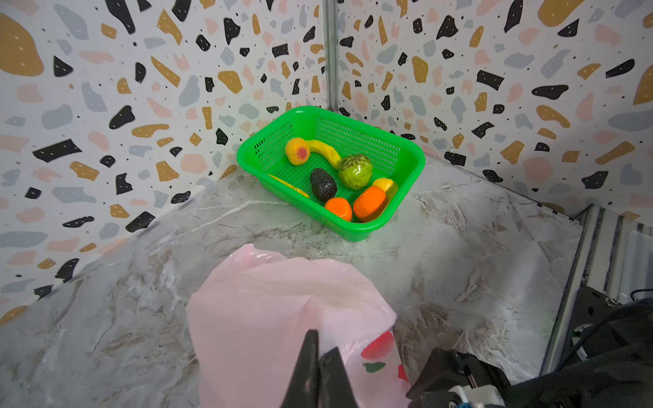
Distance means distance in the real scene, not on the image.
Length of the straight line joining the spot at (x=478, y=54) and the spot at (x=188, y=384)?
~79.0 cm
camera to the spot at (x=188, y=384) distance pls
About 34.9 cm from the camera.
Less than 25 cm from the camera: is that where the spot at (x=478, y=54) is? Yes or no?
No
